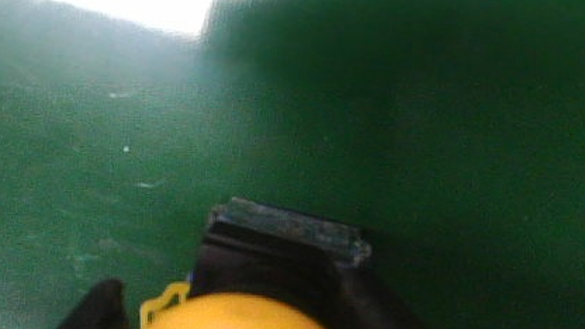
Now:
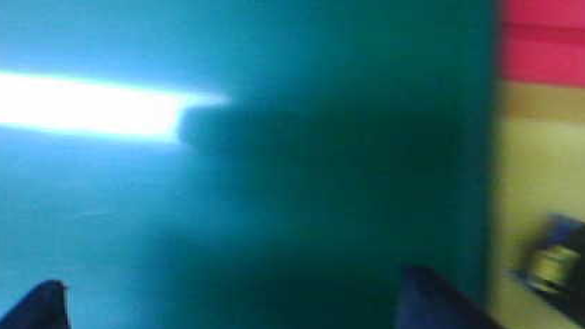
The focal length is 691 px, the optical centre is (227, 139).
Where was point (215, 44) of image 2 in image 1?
out of view
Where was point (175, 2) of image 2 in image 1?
out of view
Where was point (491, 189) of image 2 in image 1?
out of view
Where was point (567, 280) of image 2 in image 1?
out of view
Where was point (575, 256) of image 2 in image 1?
out of view
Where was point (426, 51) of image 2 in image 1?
out of view
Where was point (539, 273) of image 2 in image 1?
out of view
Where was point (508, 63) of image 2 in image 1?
out of view
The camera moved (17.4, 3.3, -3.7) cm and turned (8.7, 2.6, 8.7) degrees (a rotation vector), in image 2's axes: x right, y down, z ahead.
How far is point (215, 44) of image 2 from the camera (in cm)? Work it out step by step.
Match in image 1: out of view, so can't triangulate
Depth ≈ 19.4 cm
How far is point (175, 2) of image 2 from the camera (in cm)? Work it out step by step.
Match in image 1: out of view, so can't triangulate
Depth ≈ 19.4 cm
